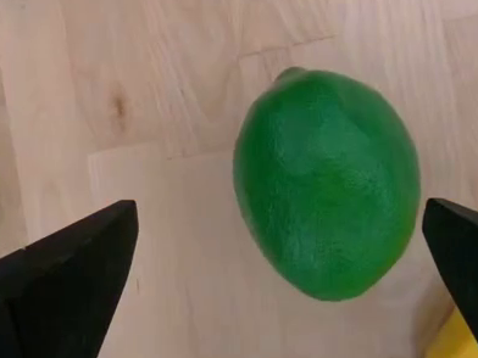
- width of the green fruit seen at x=326, y=151: 7.2 cm
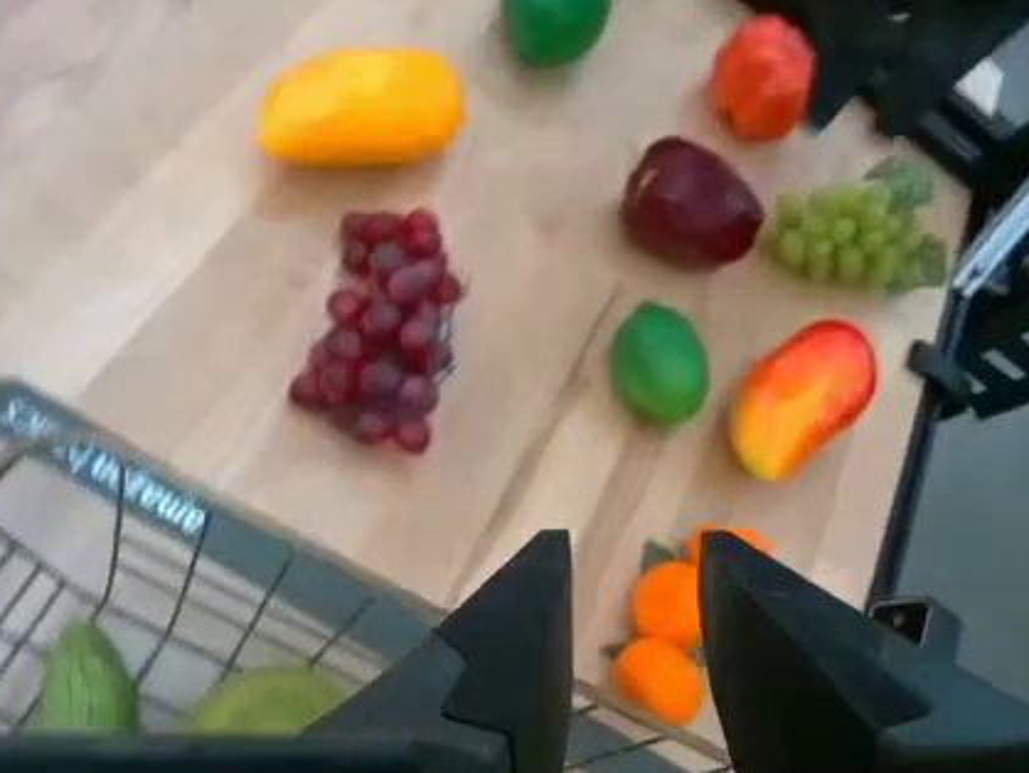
- width of the dark red apple seen at x=692, y=212: 8.3 cm
